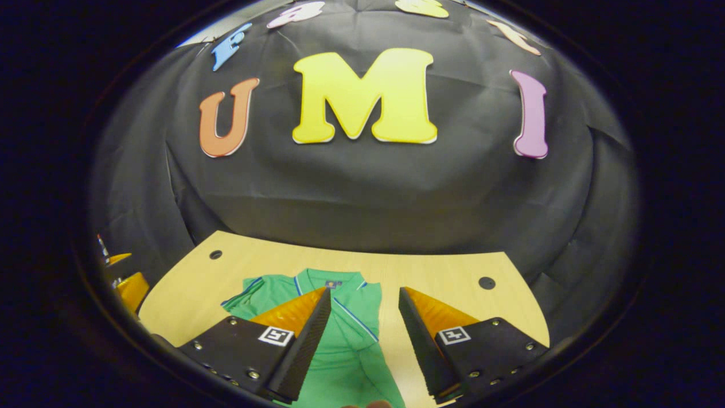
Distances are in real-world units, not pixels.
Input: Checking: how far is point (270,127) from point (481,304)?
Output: Straight line: 74.0 centimeters.
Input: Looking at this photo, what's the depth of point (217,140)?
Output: It's 44.1 centimeters away.
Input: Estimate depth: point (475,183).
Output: That's 39.5 centimeters.
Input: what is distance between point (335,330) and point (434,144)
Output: Roughly 49.6 centimeters in a straight line.
